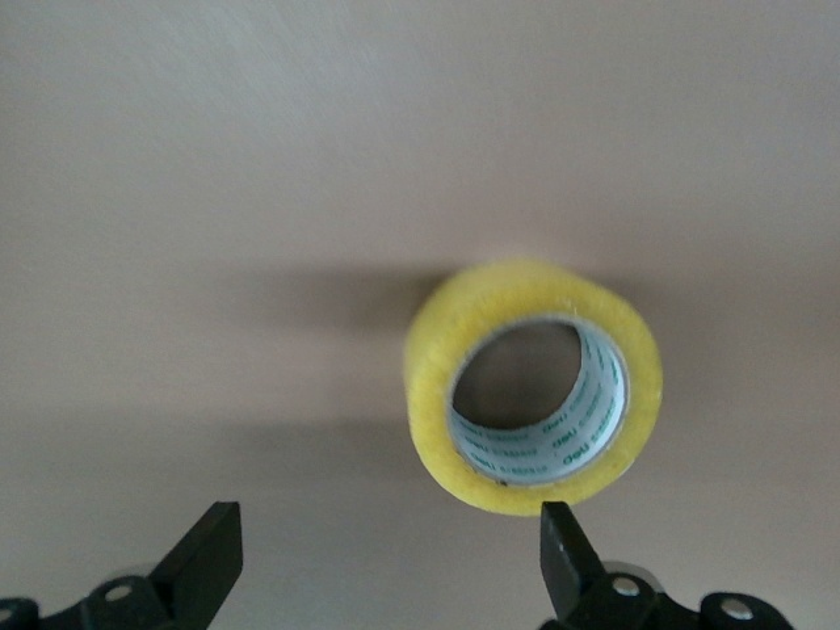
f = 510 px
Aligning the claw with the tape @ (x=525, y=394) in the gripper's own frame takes 6.2 cm right and 1.6 cm up.
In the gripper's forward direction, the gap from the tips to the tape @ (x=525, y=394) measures 9.7 cm.
